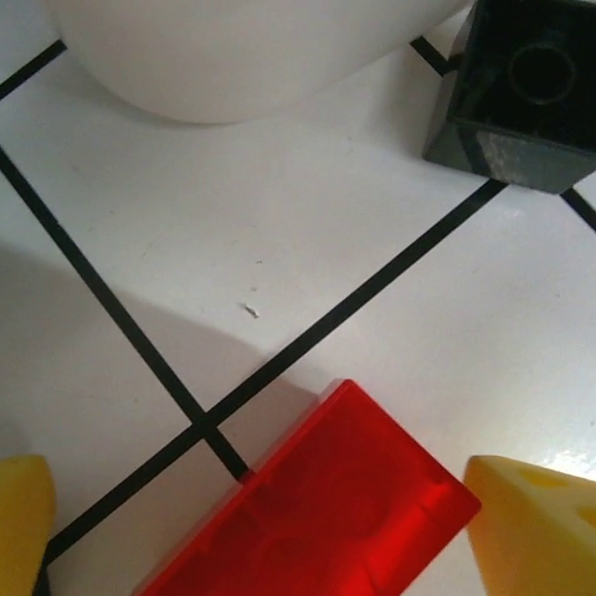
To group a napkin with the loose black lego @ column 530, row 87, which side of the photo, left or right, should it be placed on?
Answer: Right
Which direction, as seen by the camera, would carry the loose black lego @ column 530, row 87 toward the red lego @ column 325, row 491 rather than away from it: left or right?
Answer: Left
